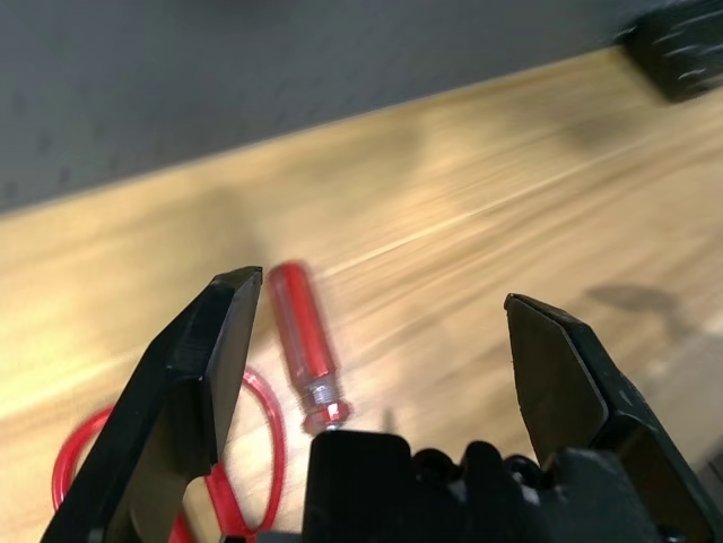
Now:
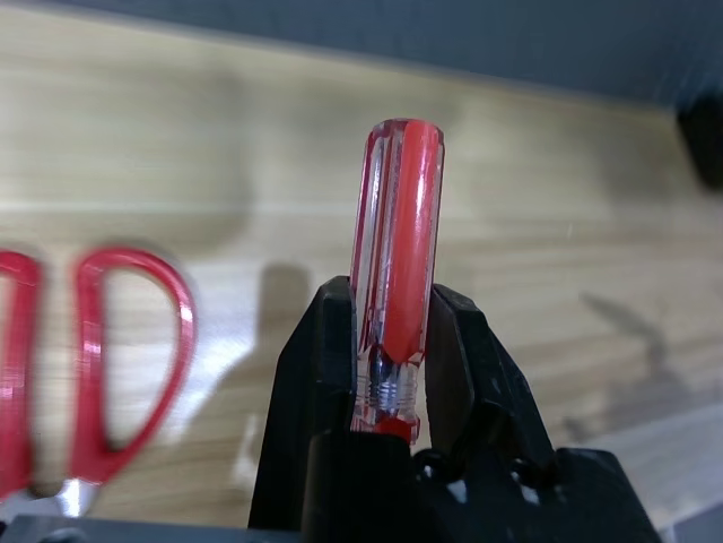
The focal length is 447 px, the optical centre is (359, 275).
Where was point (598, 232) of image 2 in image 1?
[581, 185]
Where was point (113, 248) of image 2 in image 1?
hidden
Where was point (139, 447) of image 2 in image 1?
[275, 518]
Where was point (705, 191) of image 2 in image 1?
[667, 106]
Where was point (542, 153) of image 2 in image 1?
[506, 135]
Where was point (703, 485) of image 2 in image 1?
out of view
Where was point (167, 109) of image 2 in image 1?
[185, 235]
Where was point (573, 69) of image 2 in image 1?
[504, 52]
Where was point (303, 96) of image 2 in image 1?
[287, 177]
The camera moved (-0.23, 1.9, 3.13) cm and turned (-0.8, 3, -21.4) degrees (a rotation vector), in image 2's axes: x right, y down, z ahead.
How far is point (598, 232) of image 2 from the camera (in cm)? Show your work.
Match in image 1: (581, 185)
Lens distortion: small
With the camera's turn undone = (581, 185) rotated by (0.8, -3, 21.4) degrees = (571, 262)
Shift in y = 262 - 232 = 30 px
Pixels from centre = 262 - 275 = -13 px
Depth = (focal length × move down - pixels from centre × move ahead) / shift = (447 × 1.9 - (-13) × 3.13) / 30 = (849.3 - (-40.69)) / 30 = 889.99 / 30 = 29.7 cm
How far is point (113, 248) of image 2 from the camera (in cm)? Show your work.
Match in image 1: hidden, so can't triangulate
Estimated depth ≈ 18.7 cm
